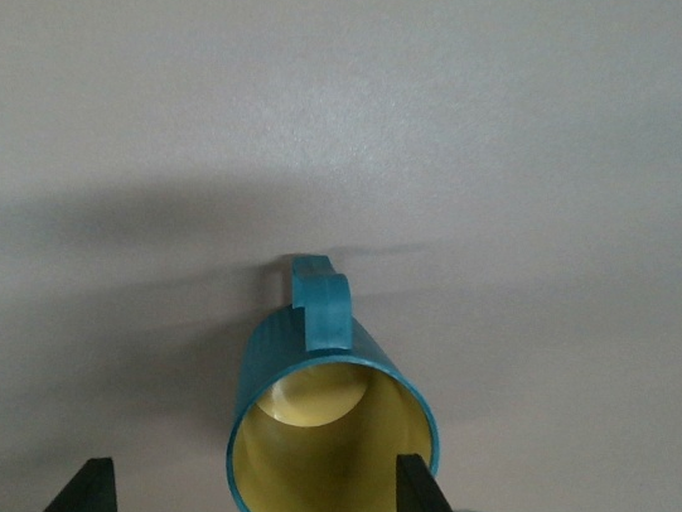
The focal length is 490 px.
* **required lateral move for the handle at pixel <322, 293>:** right
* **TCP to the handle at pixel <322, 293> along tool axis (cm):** 2.2
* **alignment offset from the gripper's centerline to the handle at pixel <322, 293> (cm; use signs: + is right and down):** (2.3, -5.5)
